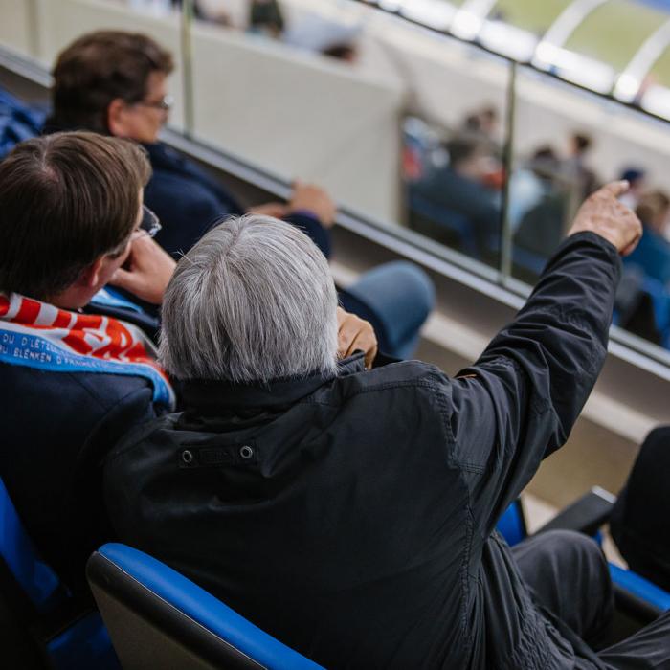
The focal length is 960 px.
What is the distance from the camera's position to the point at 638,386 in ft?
8.37

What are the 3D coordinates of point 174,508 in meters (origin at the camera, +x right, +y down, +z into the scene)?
(-0.20, 0.22, 1.21)

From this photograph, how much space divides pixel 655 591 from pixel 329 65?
4502 millimetres

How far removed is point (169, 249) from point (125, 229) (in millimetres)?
744

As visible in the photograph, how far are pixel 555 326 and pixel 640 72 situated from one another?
869cm

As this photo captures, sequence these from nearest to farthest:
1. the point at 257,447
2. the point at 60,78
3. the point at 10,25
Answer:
1. the point at 257,447
2. the point at 60,78
3. the point at 10,25

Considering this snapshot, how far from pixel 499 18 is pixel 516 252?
25.4 feet

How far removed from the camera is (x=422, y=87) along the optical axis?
9.34m

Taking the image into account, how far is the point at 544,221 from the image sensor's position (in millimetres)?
4043

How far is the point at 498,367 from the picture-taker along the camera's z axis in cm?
131

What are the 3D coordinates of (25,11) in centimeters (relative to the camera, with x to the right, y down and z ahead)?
(-142, -149, 441)

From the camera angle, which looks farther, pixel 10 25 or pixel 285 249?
pixel 10 25

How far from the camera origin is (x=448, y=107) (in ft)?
30.0

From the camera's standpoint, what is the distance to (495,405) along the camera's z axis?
1.24 m

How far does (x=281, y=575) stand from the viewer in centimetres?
118

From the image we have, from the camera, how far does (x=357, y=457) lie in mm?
1148

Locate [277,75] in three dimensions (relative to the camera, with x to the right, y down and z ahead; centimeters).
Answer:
(-28, -128, 471)

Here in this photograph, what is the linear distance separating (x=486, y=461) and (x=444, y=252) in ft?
6.49

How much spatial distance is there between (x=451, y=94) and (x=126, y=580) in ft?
27.4

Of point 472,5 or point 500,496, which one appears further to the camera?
point 472,5

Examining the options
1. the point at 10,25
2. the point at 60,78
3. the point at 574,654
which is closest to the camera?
the point at 574,654

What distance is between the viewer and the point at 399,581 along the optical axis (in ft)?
3.84
